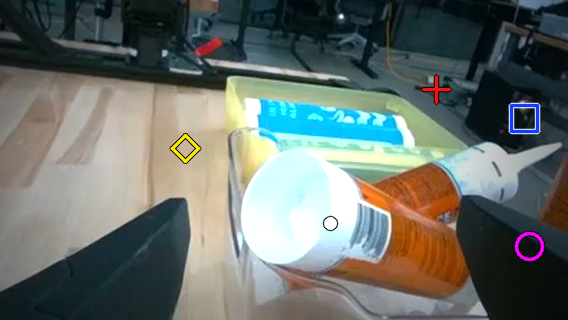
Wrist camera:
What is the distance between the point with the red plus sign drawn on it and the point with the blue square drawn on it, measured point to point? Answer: 111.0 cm
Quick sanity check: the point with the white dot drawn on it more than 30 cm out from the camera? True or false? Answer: false
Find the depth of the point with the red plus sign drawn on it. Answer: 427.1 cm
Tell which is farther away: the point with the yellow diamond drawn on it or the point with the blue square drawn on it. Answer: the point with the blue square drawn on it
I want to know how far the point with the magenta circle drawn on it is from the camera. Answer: 8.0 cm
